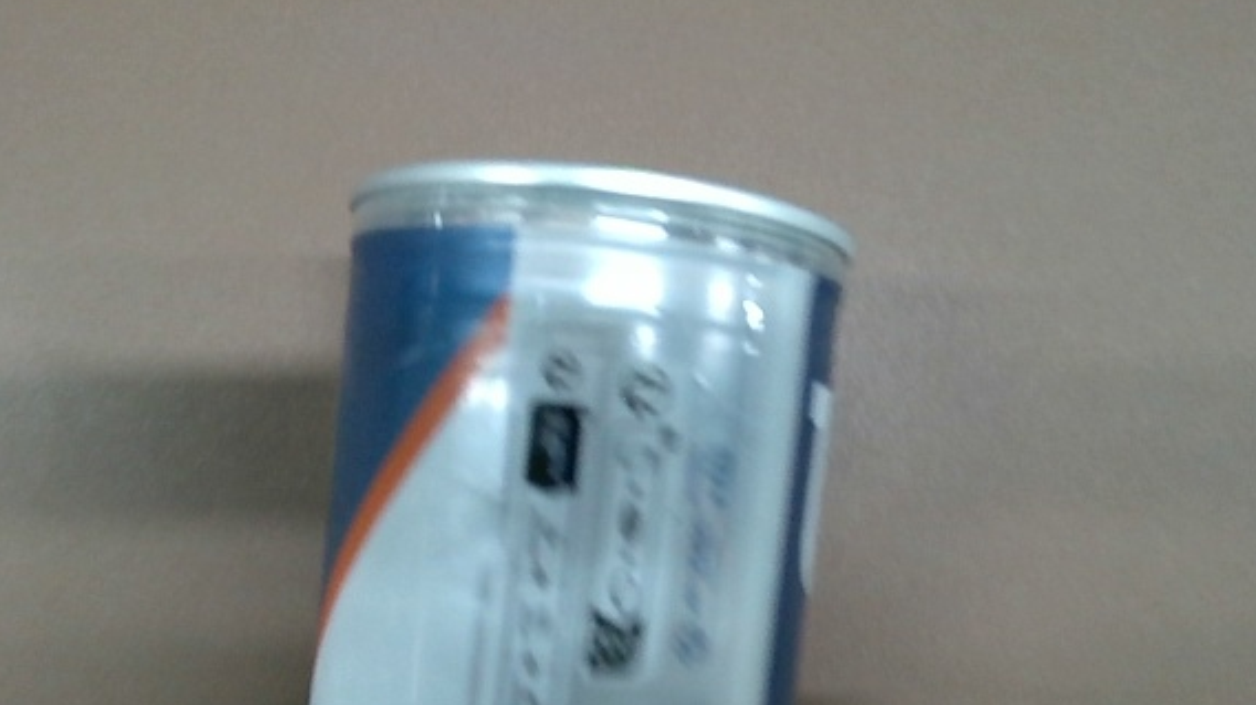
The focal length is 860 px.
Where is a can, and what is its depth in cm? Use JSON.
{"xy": [576, 564], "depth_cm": 10.1}
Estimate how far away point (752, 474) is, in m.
0.108
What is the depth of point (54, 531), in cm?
16.7
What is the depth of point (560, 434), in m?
0.100
